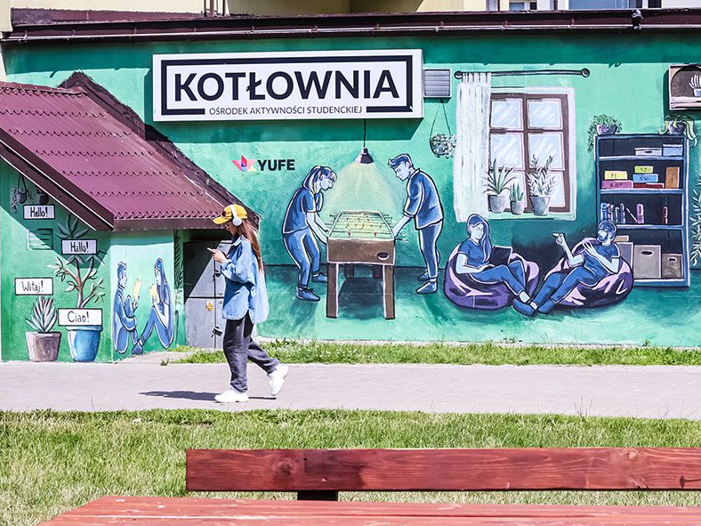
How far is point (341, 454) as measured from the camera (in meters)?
5.60

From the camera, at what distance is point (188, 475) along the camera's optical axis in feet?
18.4

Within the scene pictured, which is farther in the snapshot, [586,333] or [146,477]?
[586,333]

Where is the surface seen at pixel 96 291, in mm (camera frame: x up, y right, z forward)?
(-279, -2465, 17398)

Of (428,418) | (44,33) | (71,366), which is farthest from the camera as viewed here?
(44,33)

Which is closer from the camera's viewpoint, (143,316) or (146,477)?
(146,477)

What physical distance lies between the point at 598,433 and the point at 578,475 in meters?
5.91

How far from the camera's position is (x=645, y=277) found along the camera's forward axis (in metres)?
18.6

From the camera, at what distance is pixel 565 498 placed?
929 cm

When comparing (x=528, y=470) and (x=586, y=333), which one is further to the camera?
(x=586, y=333)

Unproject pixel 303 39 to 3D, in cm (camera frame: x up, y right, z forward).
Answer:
(243, -51, 1941)

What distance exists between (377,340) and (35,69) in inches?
199

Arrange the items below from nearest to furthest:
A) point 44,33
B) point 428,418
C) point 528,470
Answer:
point 528,470 < point 428,418 < point 44,33

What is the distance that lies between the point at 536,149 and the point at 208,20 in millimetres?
3872

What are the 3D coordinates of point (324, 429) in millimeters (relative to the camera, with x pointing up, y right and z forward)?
(-1093, -172, 11631)

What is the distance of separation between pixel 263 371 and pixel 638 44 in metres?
5.74

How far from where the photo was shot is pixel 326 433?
11411mm

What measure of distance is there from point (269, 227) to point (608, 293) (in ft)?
12.7

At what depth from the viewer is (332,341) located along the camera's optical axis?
772 inches

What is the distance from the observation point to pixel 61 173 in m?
17.4

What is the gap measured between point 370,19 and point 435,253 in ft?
8.58

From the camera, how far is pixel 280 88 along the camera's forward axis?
767 inches

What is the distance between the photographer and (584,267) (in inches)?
738
